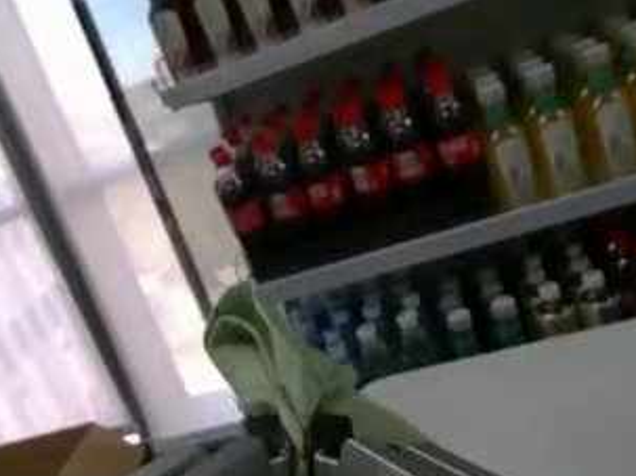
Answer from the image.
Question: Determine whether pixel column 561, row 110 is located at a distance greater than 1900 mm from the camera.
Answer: no

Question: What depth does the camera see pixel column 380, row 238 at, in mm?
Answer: 1152 mm

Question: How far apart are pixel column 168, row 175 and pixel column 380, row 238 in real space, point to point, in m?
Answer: 0.816 m

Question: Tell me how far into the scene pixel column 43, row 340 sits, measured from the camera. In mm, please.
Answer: 2070 mm

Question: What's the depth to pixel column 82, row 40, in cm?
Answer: 169.6 cm

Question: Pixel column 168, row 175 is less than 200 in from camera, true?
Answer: yes

